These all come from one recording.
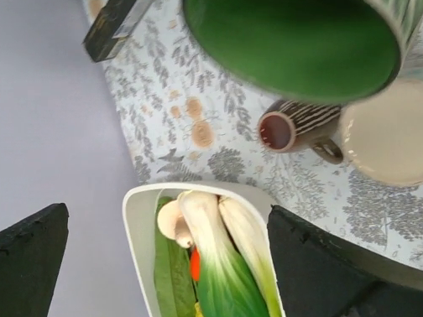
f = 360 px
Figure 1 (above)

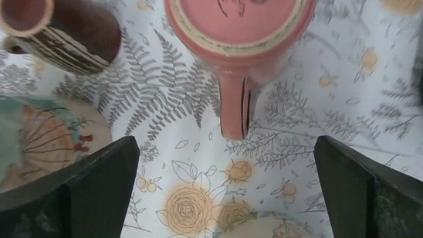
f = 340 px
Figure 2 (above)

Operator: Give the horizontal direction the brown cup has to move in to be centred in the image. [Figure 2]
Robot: Right.
